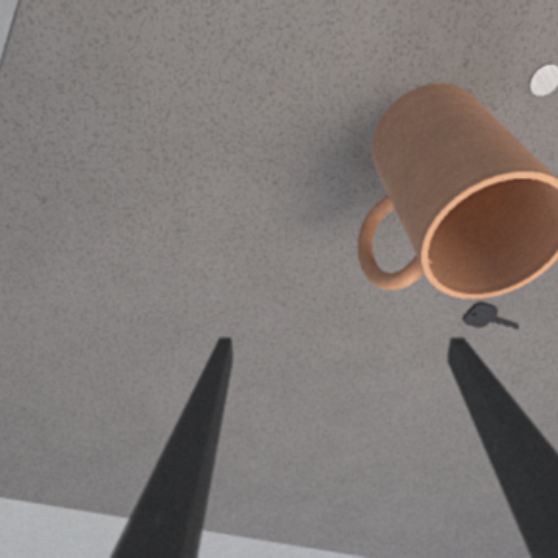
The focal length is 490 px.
<question>How far sideways must you move the gripper to be aligned with the coin near 544,79? I need it in millimetres. Format: JSON Positive means right.</question>
<answer>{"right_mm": 142}</answer>
<question>You're trying to reach the mug near 448,165. Move left or right? Format: JSON</question>
<answer>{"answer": "right"}</answer>
<question>pointing line of jaws within 50 millimetres of point 485,220
Format: JSON</question>
<answer>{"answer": false}</answer>
<question>What is the fingertip distance to the key near 485,316? I need it in millimetres. Format: JSON</question>
<answer>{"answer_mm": 349}</answer>
<question>how much do i slide the jaws over and up or down so they're lined up on point 430,409
I need it in millimetres. Format: JSON Use signs: + is right and up.</question>
<answer>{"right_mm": 133, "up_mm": -295}</answer>
<question>Quick one: depth of point 430,409? I need it in millimetres. Format: JSON</question>
<answer>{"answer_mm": 529}</answer>
<question>How much lateral travel brings the tool tip in line with point 6,211? I need it in millimetres. Format: JSON Positive means right.</question>
<answer>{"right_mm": -202}</answer>
